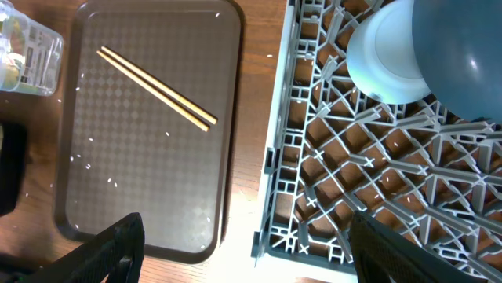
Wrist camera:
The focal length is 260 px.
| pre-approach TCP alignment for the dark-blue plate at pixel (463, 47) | right by 19.4cm / up by 5.2cm |
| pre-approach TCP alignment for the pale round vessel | right by 14.5cm / up by 3.4cm |
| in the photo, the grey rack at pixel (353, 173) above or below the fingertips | above |
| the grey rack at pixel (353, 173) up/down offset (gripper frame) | down by 11.9cm |
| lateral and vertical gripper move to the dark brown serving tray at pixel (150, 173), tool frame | left by 16.2cm / down by 14.9cm |
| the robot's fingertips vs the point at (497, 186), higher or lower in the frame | lower |
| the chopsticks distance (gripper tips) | 36.3cm |
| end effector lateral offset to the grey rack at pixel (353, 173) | right by 14.5cm |
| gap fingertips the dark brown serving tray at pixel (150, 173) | 35.7cm |
